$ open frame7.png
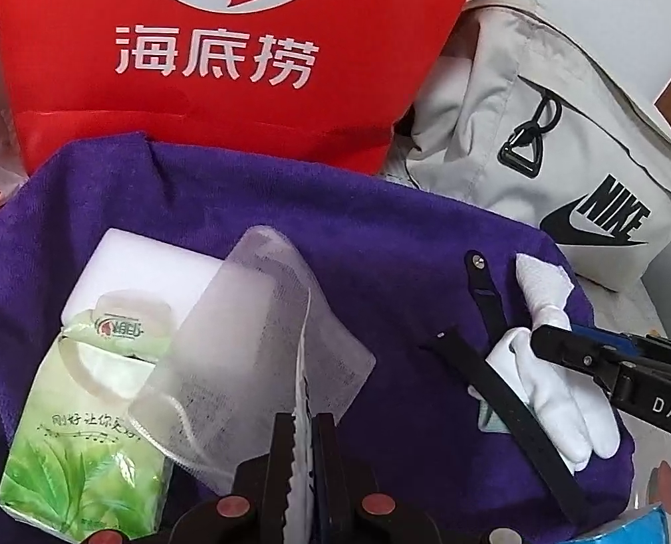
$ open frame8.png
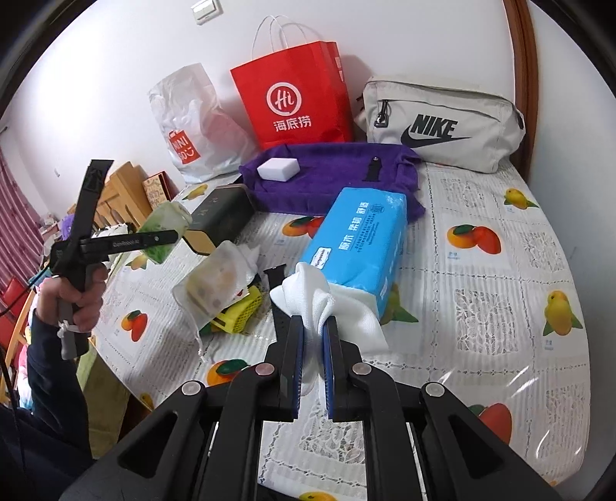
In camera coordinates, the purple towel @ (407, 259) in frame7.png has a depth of 26 centimetres.
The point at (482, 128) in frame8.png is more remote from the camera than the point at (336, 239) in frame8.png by 7 centimetres.
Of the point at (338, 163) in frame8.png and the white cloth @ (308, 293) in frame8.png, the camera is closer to the white cloth @ (308, 293) in frame8.png.
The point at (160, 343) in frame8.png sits 28 centimetres from the camera.
